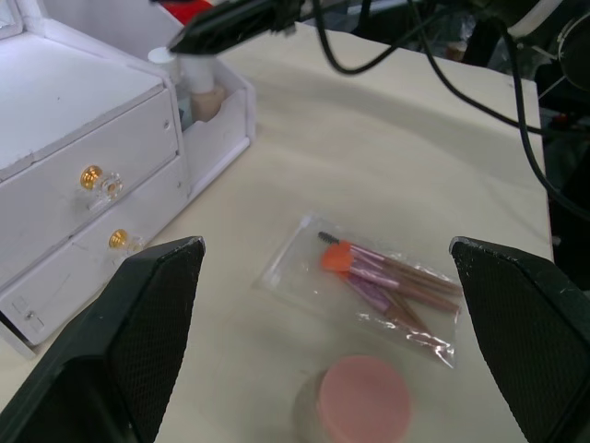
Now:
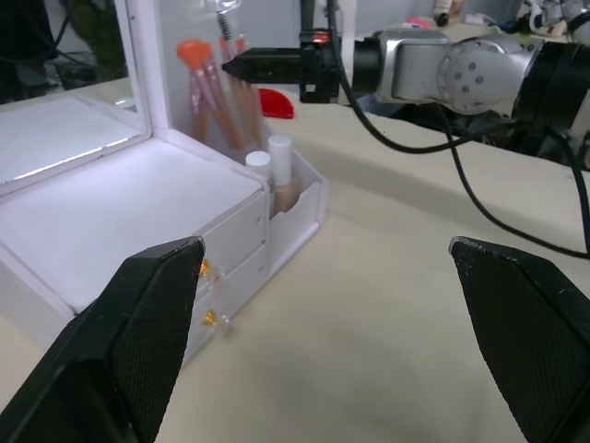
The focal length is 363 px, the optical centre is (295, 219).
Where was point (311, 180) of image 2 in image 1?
[234, 87]
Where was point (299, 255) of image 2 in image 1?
[229, 174]
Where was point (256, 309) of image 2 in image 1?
[181, 232]
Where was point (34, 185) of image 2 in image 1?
out of view
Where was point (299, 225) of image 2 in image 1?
[224, 138]
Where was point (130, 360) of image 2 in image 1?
on the gripper
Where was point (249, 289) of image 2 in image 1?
[168, 208]
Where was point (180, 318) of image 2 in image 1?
on the gripper
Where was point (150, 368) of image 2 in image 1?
on the gripper
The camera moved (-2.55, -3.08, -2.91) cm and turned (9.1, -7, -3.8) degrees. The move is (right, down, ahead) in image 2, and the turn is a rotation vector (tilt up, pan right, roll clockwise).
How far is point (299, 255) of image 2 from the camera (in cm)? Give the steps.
Match in image 1: (229, 174)
Lens distortion: small
Corrected for the turn = (229, 174) rotated by (-9.1, 7, 3.8) degrees = (276, 229)
Disparity in y = 229 − 255 = -26 px
Pixels from centre = 229 − 219 = 10 px
Depth = (focal length × move down − pixels from centre × move ahead) / disparity = (363 × (-3.08) − 10 × (-2.91)) / (-26) = (-1118.04 − (-29.1)) / (-26) = -1088.94 / (-26) = 41.9 cm
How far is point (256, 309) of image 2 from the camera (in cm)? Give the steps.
Match in image 1: (181, 232)
Lens distortion: small
Corrected for the turn = (181, 232) rotated by (-9.1, 7, 3.8) degrees = (224, 283)
Disparity in x = 224 − 256 = -32 px
Pixels from centre = 224 − 295 = -71 px
Depth = (focal length × move right − pixels from centre × move ahead) / disparity = (363 × (-2.55) − (-71) × (-2.91)) / (-32) = (-925.65 − 206.61) / (-32) = -1132.26 / (-32) = 35.4 cm
